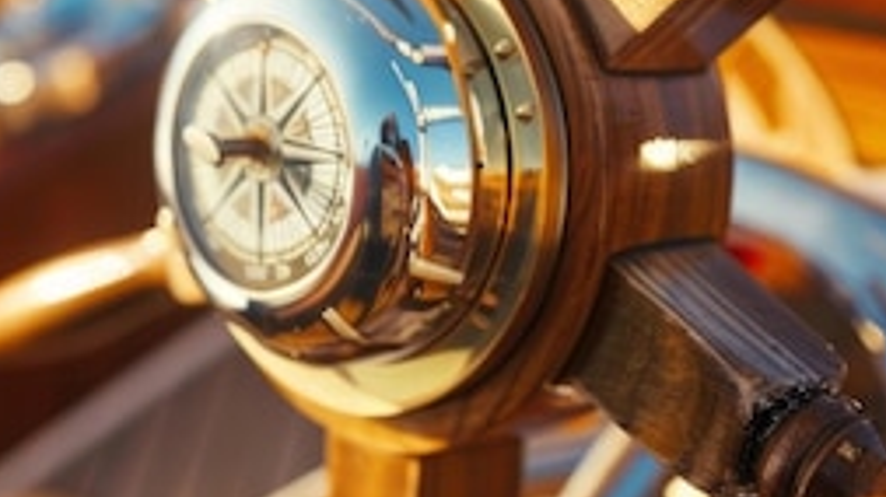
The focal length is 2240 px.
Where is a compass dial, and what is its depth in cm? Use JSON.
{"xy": [264, 159], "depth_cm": 54.2}
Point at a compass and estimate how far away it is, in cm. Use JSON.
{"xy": [337, 152], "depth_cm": 52.1}
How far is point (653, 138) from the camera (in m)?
0.52
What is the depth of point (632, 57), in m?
0.51
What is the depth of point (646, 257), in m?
0.52
